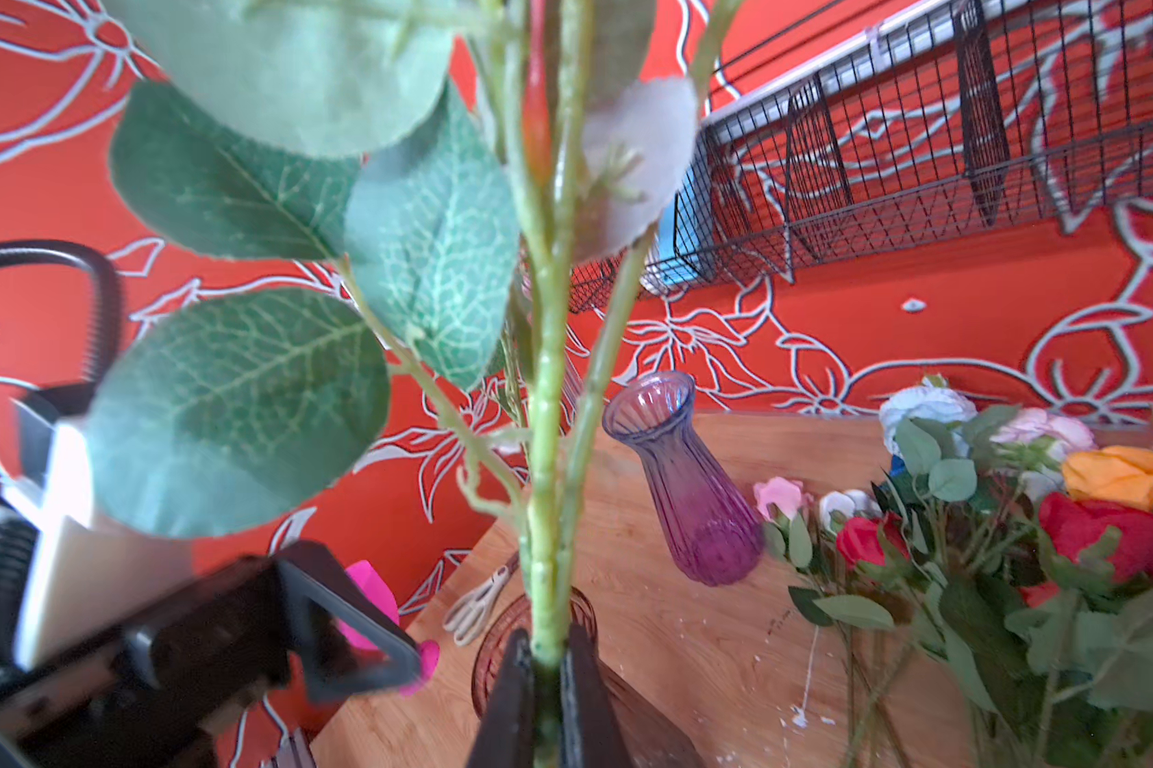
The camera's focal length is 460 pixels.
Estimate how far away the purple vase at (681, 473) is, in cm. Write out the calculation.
True span: about 23.3 cm
Edges: (637, 379), (732, 582)
Apparent span = sqrt((732 - 637)^2 + (582 - 379)^2) = 224 px
Distance = focal length * true span / apparent span = 460 * 23.3 / 224 = 47.8 cm
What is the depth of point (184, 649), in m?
0.168
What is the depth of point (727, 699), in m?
0.427
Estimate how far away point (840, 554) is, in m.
0.424
